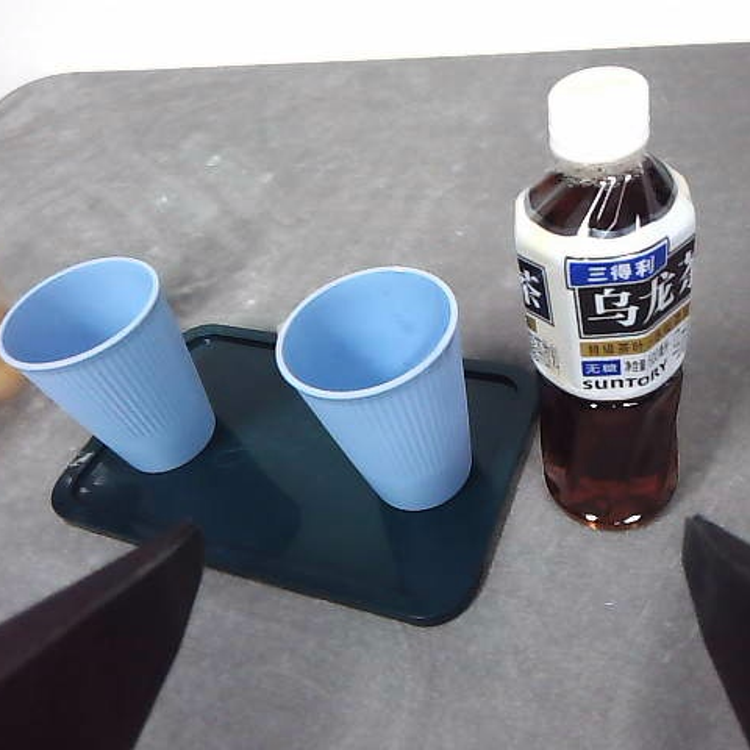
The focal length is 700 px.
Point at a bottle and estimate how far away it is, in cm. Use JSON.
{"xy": [605, 225], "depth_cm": 21.9}
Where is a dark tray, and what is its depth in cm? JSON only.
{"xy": [289, 516], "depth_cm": 37.6}
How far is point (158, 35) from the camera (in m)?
0.81
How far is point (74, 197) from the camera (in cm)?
67.5
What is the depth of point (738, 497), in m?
0.34
